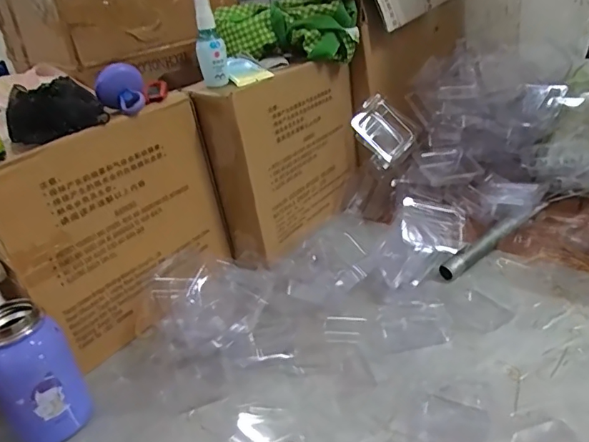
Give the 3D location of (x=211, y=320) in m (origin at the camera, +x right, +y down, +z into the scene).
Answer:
(-0.106, 0.127, 0.625)

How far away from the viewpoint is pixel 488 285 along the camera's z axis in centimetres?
62.3

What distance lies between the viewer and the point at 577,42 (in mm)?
793

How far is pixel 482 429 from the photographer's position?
0.441 meters

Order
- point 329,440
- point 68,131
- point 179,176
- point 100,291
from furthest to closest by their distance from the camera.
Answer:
1. point 179,176
2. point 100,291
3. point 68,131
4. point 329,440

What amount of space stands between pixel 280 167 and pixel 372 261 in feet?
0.643

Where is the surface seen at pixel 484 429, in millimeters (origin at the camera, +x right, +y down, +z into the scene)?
(173, 190, 440)

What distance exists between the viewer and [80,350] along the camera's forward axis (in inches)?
23.15

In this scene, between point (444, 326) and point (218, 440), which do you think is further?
point (444, 326)

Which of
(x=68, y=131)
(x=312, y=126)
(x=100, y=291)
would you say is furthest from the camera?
(x=312, y=126)

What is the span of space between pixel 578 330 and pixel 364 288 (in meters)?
0.249

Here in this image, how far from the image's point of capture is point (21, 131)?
54.3 cm

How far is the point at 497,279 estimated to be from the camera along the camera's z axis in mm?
629

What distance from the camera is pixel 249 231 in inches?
28.31

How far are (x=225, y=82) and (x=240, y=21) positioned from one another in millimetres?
138

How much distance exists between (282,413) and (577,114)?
0.667 metres

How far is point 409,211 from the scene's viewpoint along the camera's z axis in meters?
0.685

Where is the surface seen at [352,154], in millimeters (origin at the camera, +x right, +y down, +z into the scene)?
(105, -121, 866)

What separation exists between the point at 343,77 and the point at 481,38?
398 mm

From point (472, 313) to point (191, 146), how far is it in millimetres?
426

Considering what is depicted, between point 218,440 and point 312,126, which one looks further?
point 312,126

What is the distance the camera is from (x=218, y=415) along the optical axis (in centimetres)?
51.0

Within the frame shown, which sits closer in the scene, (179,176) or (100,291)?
(100,291)
